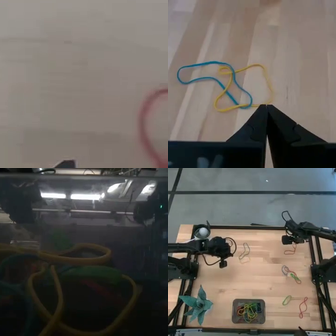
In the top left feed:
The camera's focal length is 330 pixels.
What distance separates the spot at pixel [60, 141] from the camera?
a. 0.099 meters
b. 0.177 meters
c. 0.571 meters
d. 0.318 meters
b. 0.177 meters
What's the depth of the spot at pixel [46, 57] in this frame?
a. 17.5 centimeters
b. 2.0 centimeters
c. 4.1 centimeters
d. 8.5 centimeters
a. 17.5 centimeters
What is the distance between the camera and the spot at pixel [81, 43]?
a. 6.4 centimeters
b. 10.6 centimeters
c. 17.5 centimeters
c. 17.5 centimeters
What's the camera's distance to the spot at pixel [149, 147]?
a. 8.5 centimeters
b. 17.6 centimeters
b. 17.6 centimeters
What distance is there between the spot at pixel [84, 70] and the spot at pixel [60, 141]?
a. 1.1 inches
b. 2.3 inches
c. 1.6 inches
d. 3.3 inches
c. 1.6 inches
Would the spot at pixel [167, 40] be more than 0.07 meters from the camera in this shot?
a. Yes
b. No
a. Yes
